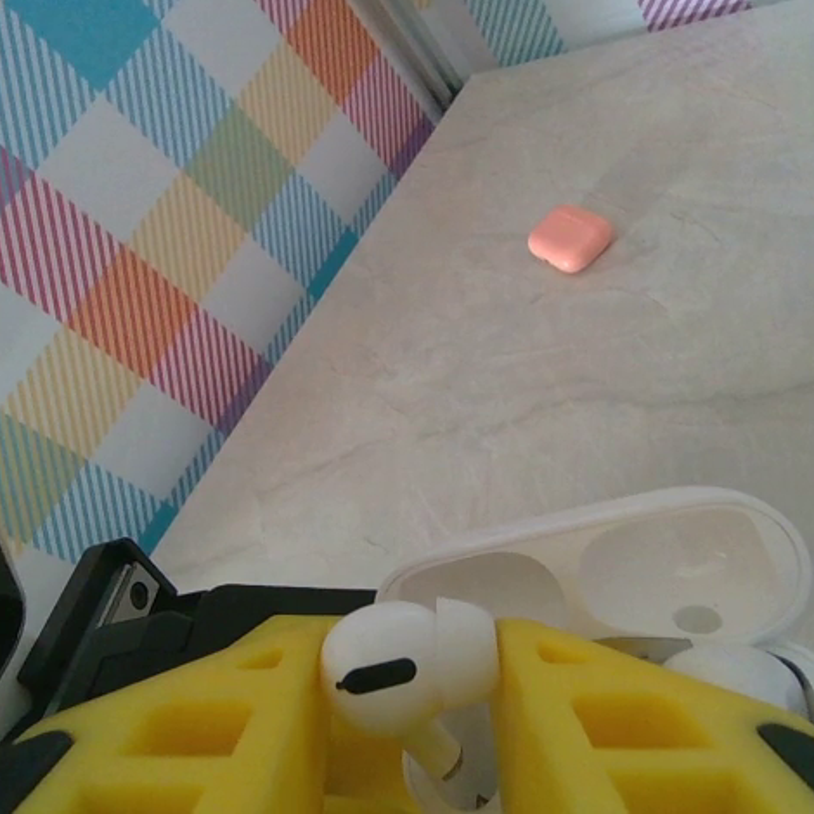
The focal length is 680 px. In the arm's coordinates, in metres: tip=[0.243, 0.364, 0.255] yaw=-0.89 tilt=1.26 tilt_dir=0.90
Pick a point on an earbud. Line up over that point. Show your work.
Earbud: at (400, 662)
Spot straight below the gripper: (409, 657)
Offset right in the picture ≈ 0.006 m
Offset up in the picture ≈ -0.006 m
Picture right, in the arm's axes = (cos(yaw), sin(yaw)) = (cos(-0.89), sin(-0.89)) = (0.629, -0.777)
Picture up, in the arm's axes = (-sin(yaw), cos(yaw)) = (0.777, 0.629)
Move = offset right × picture right + offset up × picture up = 0.006 × (0.629, -0.777) + (-0.006) × (0.777, 0.629) = (-0.001, -0.008) m
Target = tip + move = (0.243, 0.364) + (-0.001, -0.008) = (0.242, 0.356) m
Length of the move = √((-0.001)² + (-0.008)²) = 0.008 m
Lined up to begin with (within 0.02 m)? 0.008 < 0.02, so yes
